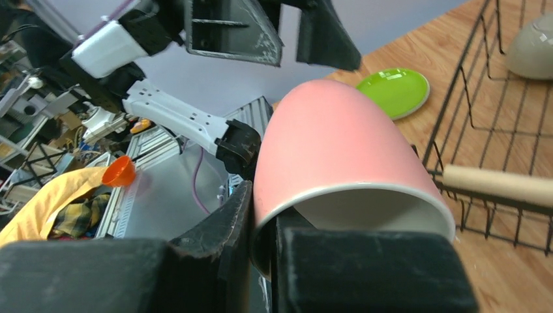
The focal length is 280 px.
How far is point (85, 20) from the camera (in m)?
0.634
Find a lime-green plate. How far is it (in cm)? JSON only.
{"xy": [396, 87], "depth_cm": 60.0}
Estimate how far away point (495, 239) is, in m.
0.358
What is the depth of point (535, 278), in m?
0.319
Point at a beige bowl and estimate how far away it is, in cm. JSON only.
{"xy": [531, 49], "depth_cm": 43.0}
